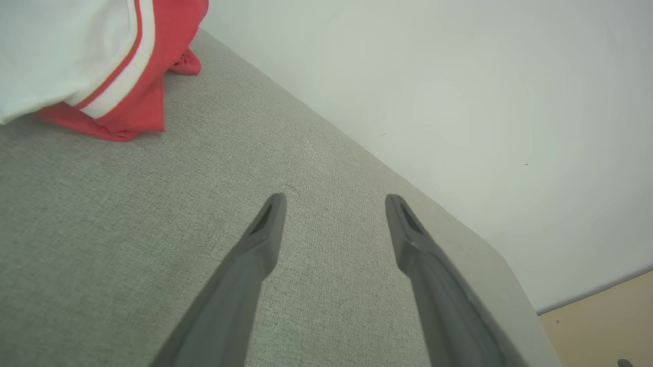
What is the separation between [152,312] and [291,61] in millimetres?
577

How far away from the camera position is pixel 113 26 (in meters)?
0.156

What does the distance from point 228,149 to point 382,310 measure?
0.706 feet

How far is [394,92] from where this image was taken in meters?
0.603

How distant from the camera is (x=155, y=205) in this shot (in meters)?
0.167

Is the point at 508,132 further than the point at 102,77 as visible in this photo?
Yes

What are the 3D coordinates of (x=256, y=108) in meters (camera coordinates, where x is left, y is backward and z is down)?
(0.090, -0.311, -0.110)

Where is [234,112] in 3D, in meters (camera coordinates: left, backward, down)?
(0.105, -0.276, -0.093)

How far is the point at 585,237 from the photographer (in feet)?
2.840

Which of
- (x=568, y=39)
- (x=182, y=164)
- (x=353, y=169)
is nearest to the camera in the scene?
(x=182, y=164)

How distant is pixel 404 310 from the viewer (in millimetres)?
257

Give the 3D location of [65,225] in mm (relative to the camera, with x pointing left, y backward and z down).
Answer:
(150, -132, 17)

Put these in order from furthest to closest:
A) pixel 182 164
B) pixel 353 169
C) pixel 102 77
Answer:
pixel 353 169 > pixel 182 164 > pixel 102 77

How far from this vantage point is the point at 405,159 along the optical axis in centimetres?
71.4

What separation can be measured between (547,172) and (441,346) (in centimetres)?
91.2

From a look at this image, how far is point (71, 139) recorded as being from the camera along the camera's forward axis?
0.514 feet

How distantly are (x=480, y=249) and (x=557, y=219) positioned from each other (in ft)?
1.767

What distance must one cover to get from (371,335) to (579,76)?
775 millimetres

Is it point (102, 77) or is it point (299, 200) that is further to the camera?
point (299, 200)

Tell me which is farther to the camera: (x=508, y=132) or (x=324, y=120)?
(x=508, y=132)

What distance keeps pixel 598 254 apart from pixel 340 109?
3.820 feet

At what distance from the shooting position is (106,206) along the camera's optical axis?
150 millimetres

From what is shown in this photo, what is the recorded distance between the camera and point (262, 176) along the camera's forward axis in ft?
0.792
